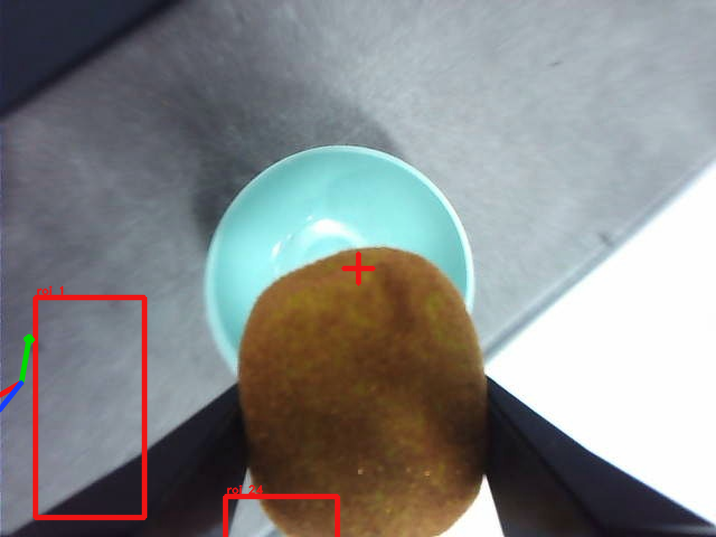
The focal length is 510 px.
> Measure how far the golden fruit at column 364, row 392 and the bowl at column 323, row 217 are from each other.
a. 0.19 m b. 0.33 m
a. 0.19 m
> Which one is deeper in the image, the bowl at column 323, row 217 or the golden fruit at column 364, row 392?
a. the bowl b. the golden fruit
a. the bowl
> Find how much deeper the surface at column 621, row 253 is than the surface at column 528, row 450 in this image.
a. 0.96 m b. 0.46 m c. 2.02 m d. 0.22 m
d. 0.22 m
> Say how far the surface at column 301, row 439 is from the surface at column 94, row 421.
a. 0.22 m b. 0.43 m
a. 0.22 m
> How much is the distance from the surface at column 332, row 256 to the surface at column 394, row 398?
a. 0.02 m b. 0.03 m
b. 0.03 m
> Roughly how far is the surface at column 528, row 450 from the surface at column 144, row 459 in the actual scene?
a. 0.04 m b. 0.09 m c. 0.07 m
c. 0.07 m
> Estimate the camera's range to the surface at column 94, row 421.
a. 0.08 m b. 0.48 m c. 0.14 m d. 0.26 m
d. 0.26 m
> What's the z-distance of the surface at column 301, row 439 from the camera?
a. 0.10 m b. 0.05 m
a. 0.10 m
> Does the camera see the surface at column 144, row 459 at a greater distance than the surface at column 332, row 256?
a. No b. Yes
a. No
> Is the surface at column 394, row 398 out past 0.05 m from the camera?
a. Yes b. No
a. Yes
